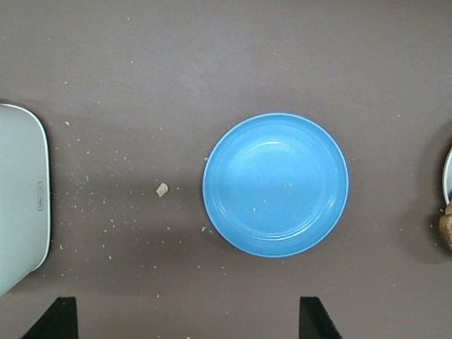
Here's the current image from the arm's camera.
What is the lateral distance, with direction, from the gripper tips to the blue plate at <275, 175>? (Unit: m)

right: 0.096

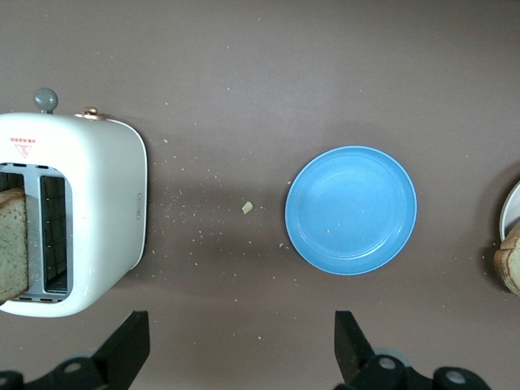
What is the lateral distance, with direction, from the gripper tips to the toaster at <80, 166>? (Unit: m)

left: 0.174

